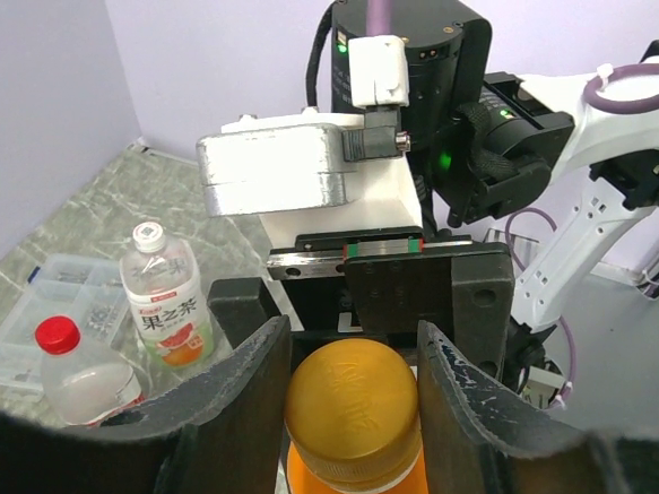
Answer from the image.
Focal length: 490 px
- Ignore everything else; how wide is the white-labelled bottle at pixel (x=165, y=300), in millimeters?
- Around 76 millimeters
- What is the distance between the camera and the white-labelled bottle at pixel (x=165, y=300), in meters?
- Around 0.537 meters
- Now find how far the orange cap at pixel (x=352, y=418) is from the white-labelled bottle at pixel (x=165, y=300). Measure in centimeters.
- Around 46.4 centimeters
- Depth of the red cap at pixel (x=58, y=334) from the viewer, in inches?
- Around 16.5 inches
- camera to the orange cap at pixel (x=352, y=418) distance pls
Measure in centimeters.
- Around 13.2 centimeters
